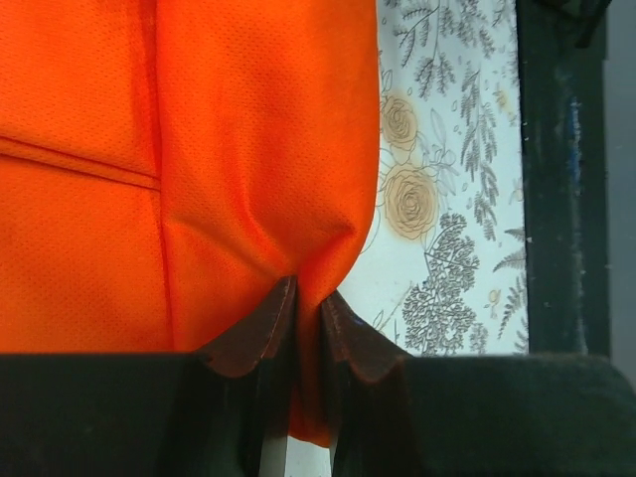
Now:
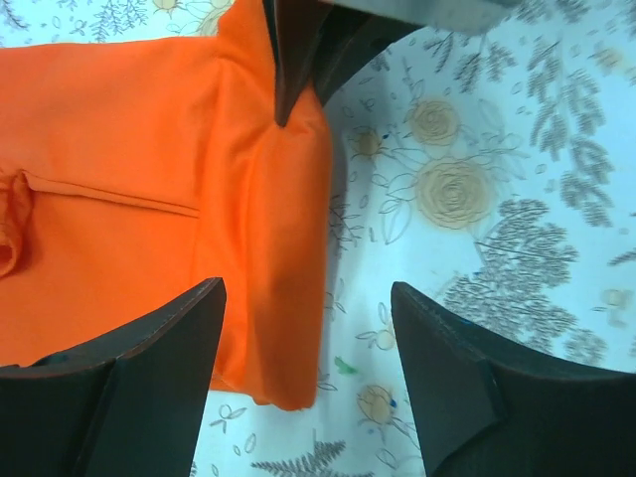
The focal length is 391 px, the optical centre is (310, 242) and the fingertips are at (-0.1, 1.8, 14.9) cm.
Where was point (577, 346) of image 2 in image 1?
[475, 337]
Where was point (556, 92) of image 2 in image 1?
[476, 119]
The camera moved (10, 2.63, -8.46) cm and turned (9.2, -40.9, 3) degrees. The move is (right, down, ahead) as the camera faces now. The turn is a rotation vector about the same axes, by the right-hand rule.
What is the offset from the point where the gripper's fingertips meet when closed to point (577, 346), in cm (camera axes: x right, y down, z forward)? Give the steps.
Match in image 1: (475, 337)
Lens distortion: small
With the camera's turn undone = (475, 337) rotated by (-9.2, 40.9, -3) degrees = (1192, 537)
Shift in x = 1192 − 577 = 615 px
Pixels from centre = 1192 − 310 = 882 px
Depth = (focal length × move right − pixels from centre × move ahead) ÷ shift = (391 × 10 − 882 × (-8.46)) ÷ 615 = (3910 − (-7461.72)) ÷ 615 = 11371.72 ÷ 615 = 18.5 cm
Right of the camera ≈ 12.9 cm
Down from the camera ≈ 5.0 cm
From the fingertips = (right, down, depth) − fingertips = (12.9, 5.0, 18.5) − (-0.1, 1.8, 14.9) = (13.0, 3.2, 3.6) cm
If I closed now, would that point be between the fingertips? no
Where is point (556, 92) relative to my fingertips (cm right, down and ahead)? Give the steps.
Match in image 1: (476, 119)
Lens distortion: small
With the camera's turn undone = (476, 119) rotated by (-9.2, 40.9, -3) degrees = (1044, 73)
Shift in x = 1044 − 556 = 488 px
Pixels from centre = 1044 − 310 = 734 px
Depth = (focal length × move right − pixels from centre × move ahead) ÷ shift = (391 × 10 − 734 × (-8.46)) ÷ 488 = (3910 − (-6209.64)) ÷ 488 = 10119.64 ÷ 488 = 20.7 cm
Right of the camera ≈ 13.3 cm
Down from the camera ≈ -8.0 cm
From the fingertips = (right, down, depth) − fingertips = (13.3, -8.0, 20.7) − (-0.1, 1.8, 14.9) = (13.4, -9.8, 5.8) cm
If I closed now, would that point be between the fingertips? no
